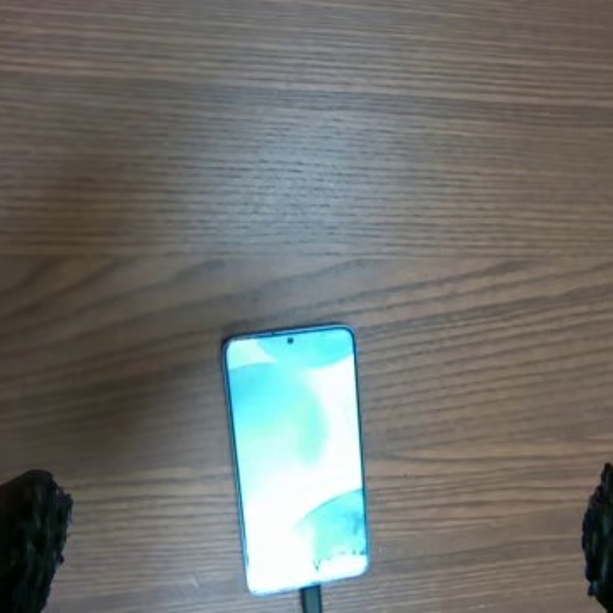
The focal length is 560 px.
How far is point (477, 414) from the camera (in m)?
0.353
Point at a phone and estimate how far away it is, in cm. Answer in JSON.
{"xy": [292, 380], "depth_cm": 31.1}
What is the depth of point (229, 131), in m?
0.293
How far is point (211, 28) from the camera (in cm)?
28.4
